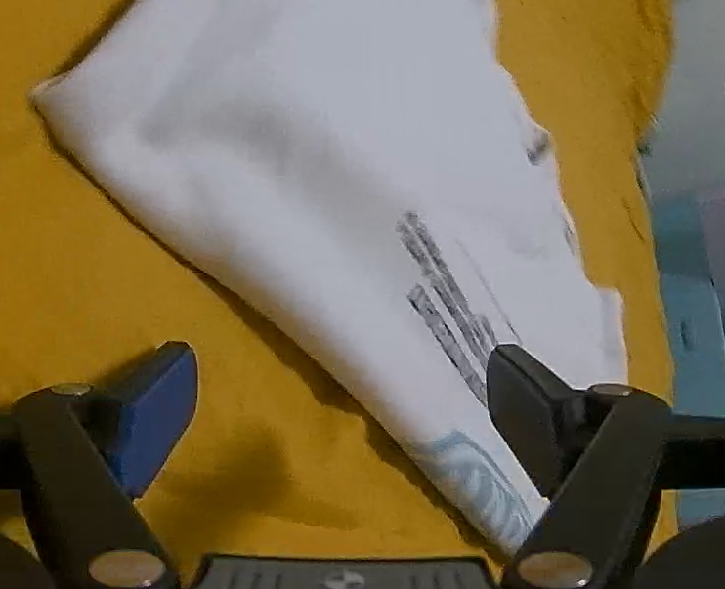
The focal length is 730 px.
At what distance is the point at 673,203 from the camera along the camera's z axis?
7.784 ft

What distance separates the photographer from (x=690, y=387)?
6.427 ft

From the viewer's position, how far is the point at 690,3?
6.133 ft

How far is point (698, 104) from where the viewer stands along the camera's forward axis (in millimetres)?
2120

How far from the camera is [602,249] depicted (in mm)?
745

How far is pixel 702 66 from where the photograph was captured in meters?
2.020

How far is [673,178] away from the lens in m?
2.348
